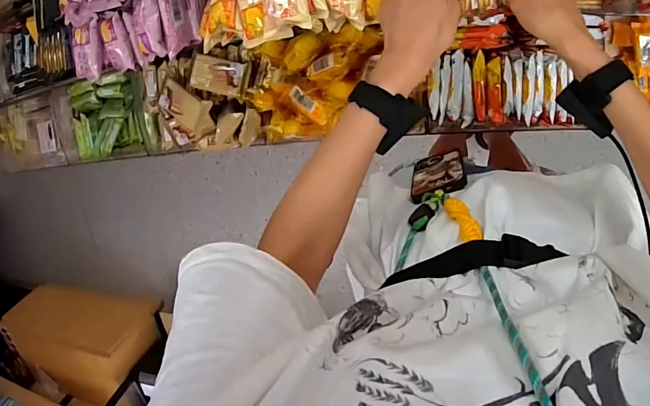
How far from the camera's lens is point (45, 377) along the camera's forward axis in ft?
7.539

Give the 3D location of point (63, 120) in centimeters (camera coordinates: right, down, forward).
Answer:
(-76.3, -21.6, 113.1)

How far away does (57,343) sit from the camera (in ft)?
7.242

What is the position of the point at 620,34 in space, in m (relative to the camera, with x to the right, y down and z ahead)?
(0.564, -0.342, 0.717)

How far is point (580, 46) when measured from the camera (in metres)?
0.367

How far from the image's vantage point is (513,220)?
16.75 inches

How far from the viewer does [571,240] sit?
1.368 feet

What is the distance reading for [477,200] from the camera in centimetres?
47.4

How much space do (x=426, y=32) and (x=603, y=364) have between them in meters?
0.341

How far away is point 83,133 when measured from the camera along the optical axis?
1.066m

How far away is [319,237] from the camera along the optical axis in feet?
1.471

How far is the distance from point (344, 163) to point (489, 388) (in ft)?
0.806

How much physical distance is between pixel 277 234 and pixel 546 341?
265 mm

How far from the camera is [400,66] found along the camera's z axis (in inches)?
16.57

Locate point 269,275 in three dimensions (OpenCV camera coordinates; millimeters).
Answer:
(-47, 58, 369)
